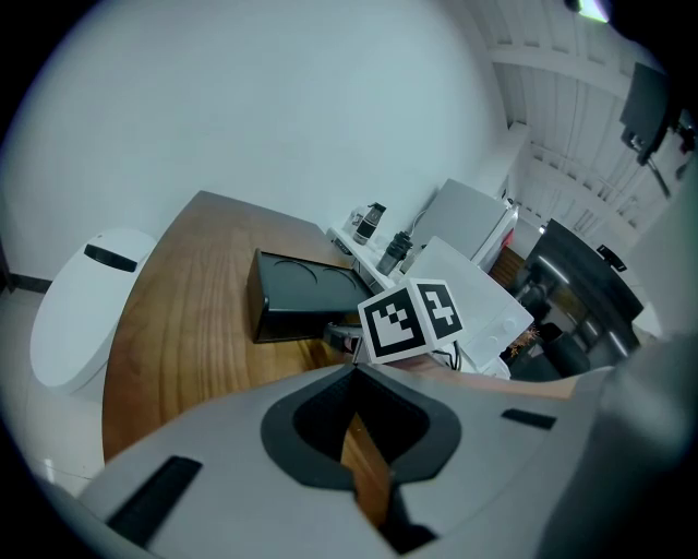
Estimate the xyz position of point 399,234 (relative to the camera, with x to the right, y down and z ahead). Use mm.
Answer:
(188, -195, 639)

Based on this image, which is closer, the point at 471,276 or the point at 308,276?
the point at 308,276

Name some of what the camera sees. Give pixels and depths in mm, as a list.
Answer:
- box [300,289]: 261 mm

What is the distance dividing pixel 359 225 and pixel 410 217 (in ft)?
1.769

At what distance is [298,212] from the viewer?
781 mm

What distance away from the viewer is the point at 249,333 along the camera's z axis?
222 mm

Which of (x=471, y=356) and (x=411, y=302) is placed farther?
(x=471, y=356)

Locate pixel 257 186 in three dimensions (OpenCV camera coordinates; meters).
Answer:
(-0.414, -0.420, 0.602)

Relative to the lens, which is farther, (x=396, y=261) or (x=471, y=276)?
(x=396, y=261)

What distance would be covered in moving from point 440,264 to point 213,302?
64.5 centimetres

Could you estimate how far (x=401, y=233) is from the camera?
63.2cm

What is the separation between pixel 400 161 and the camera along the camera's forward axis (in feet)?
2.734

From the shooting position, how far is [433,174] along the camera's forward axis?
0.996 meters

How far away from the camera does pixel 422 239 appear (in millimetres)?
1110

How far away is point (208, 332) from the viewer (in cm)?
18.2

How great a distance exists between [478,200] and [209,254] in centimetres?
131.5

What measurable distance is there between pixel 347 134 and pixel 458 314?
873 mm

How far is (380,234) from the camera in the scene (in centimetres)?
114.2
